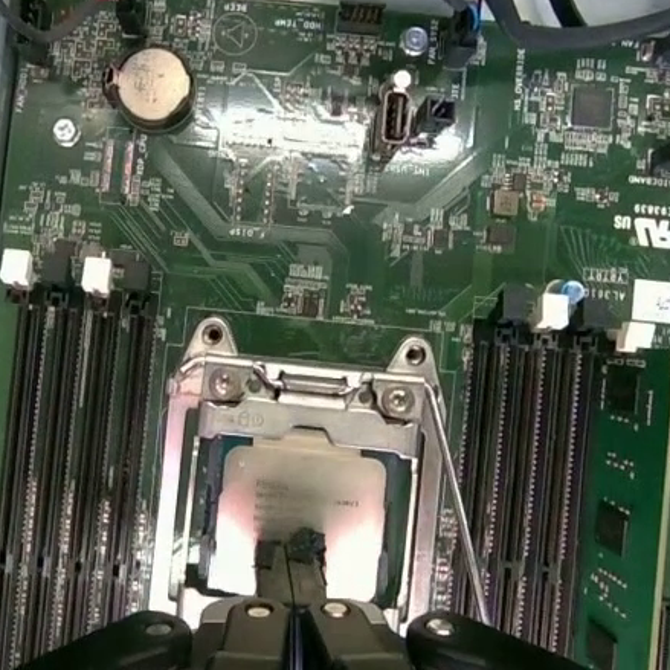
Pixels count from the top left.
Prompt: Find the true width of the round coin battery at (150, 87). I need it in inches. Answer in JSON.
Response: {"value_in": 0.9}

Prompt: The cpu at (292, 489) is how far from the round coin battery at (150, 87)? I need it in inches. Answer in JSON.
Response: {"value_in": 4.5}

